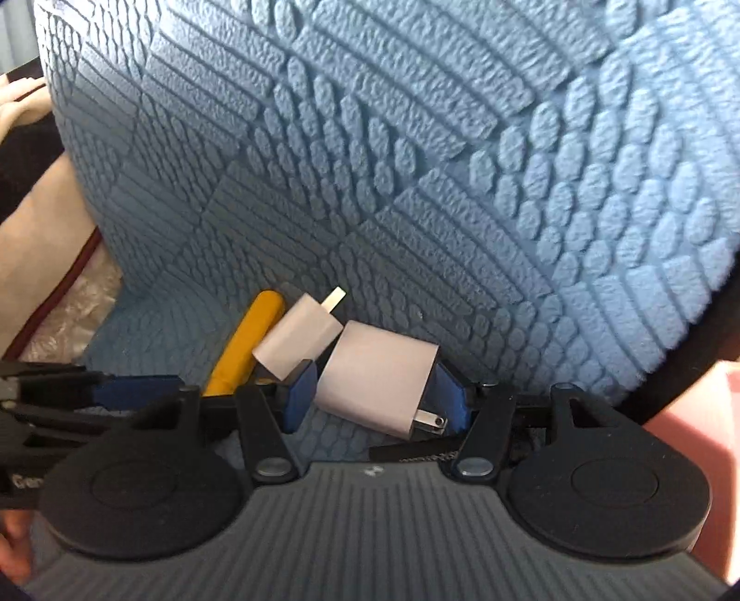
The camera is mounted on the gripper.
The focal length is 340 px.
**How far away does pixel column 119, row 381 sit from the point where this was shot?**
~14.4 cm.

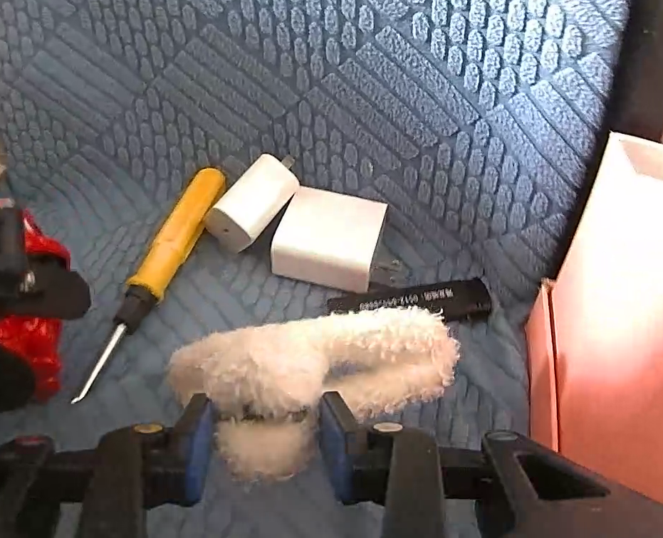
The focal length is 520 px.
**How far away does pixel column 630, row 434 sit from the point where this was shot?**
~13.7 cm.

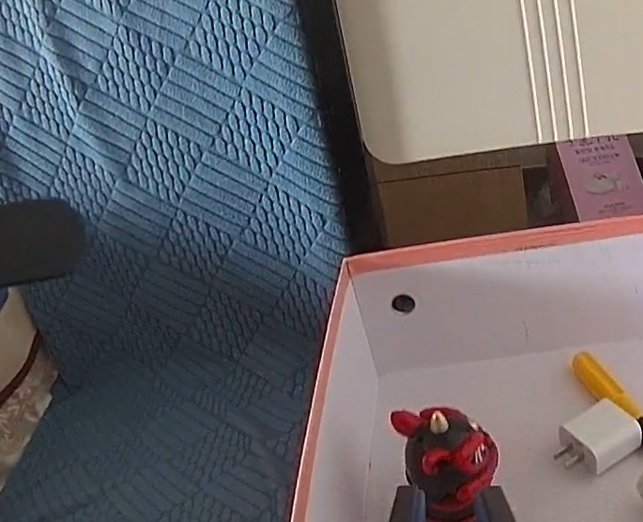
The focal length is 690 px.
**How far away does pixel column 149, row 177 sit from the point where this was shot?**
~59.4 cm.

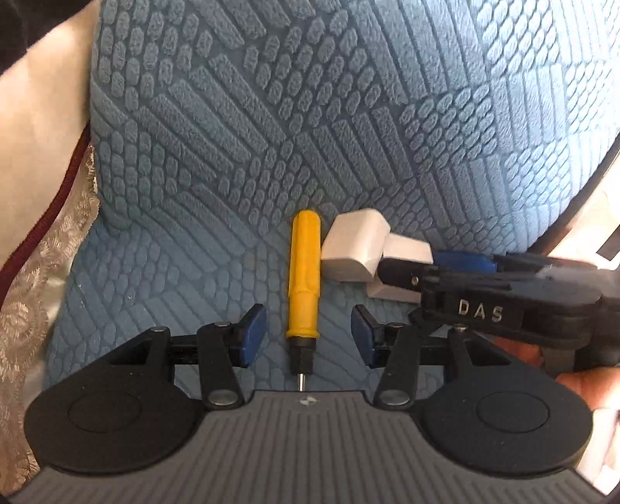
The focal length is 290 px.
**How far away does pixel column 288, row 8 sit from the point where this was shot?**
~9.7 cm.

